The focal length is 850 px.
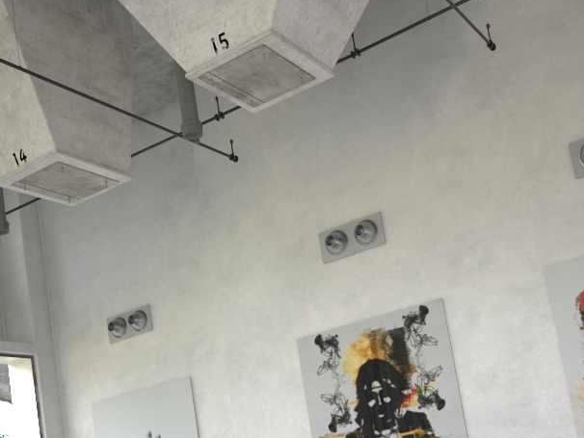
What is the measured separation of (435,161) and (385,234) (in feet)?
3.84

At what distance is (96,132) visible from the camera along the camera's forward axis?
1076cm

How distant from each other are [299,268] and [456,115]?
3077 millimetres

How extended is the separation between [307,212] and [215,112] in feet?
8.26

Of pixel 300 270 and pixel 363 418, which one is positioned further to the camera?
pixel 300 270

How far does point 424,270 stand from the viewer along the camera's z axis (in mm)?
11404

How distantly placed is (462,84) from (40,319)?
346 inches

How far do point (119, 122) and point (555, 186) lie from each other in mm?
5494

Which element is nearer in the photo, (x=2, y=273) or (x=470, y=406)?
(x=470, y=406)

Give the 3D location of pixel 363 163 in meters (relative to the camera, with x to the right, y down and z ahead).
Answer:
(1.02, -0.77, 12.29)

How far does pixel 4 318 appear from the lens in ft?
52.7

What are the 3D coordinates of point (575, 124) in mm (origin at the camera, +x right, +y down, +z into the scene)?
(3485, -1143, 10677)

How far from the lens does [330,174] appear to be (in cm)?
1257

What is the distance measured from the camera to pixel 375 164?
12.2 metres

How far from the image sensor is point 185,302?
46.8 feet

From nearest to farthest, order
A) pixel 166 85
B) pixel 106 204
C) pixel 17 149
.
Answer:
pixel 17 149
pixel 166 85
pixel 106 204

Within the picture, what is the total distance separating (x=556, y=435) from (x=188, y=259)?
22.8ft

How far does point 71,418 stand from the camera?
15257 millimetres

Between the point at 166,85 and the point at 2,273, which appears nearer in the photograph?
the point at 166,85

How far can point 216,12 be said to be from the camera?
29.5ft

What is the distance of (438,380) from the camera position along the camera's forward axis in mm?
10922

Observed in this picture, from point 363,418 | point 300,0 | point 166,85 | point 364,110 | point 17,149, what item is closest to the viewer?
point 300,0

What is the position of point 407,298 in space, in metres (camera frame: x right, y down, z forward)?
(1.56, 1.07, 11.46)
